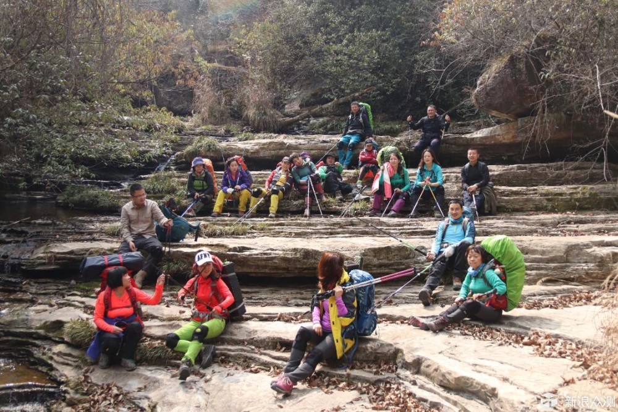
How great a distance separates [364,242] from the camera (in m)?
8.86

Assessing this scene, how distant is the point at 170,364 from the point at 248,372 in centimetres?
124

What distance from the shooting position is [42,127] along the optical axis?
33.3ft

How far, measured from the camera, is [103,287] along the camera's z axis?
6.59m

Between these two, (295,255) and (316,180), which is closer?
(295,255)

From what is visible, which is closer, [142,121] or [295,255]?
[295,255]

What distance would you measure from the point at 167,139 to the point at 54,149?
4.69 metres

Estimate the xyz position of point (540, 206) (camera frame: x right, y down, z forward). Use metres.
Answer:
(5.85, 0.02, 11.37)

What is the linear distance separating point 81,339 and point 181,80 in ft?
57.0

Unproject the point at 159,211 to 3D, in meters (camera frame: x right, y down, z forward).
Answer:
(-2.86, 0.10, 8.56)

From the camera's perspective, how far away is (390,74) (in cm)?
1953

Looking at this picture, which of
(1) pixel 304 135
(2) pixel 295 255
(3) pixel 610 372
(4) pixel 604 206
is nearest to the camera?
(3) pixel 610 372

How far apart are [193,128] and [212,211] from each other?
8.56m

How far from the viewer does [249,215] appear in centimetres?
1164

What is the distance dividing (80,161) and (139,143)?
2714 millimetres

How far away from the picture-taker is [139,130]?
16578mm

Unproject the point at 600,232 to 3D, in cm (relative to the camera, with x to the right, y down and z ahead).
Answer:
(600, 55, 925)

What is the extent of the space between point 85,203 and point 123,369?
8018mm

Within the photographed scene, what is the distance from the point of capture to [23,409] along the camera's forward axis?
18.7ft

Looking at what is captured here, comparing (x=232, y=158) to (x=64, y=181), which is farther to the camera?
(x=64, y=181)

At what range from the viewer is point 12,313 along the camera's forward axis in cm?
764

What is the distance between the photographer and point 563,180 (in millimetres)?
12875

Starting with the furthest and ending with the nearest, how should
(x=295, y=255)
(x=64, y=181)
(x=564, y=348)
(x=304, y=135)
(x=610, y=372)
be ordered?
1. (x=304, y=135)
2. (x=64, y=181)
3. (x=295, y=255)
4. (x=564, y=348)
5. (x=610, y=372)
